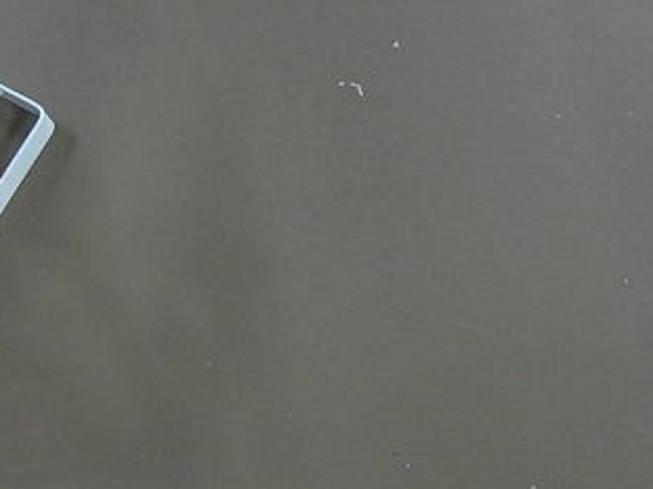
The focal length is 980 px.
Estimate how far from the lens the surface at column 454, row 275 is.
About 39.2 cm.

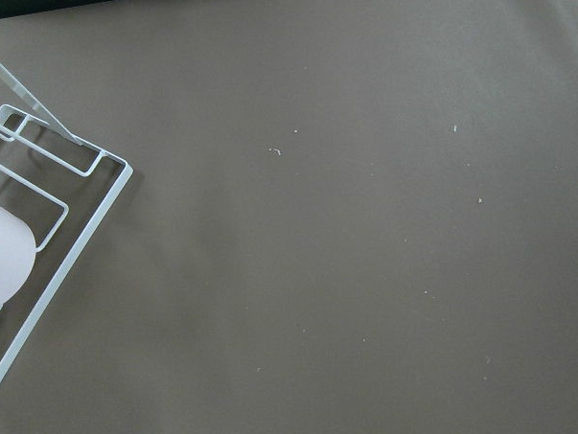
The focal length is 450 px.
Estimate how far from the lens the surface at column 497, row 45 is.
About 43.7 cm.

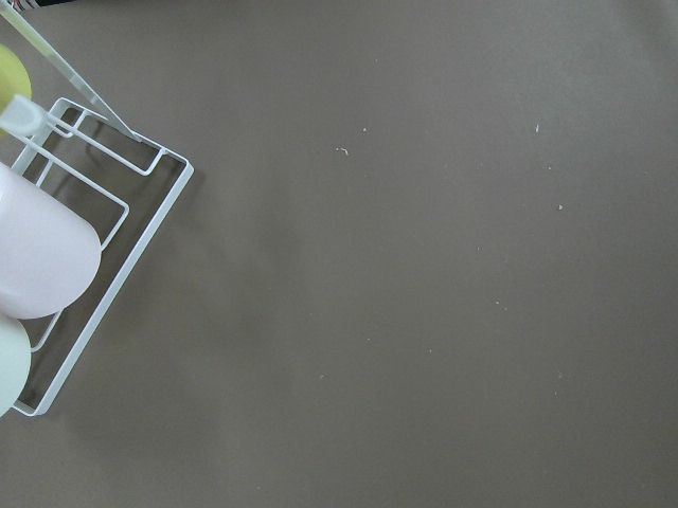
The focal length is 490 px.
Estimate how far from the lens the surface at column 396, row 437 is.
About 36.7 cm.

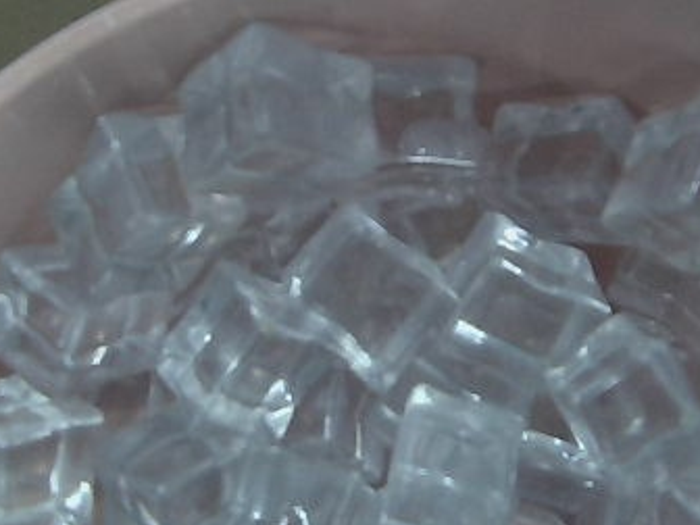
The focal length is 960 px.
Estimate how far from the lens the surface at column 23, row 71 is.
About 12.4 cm.

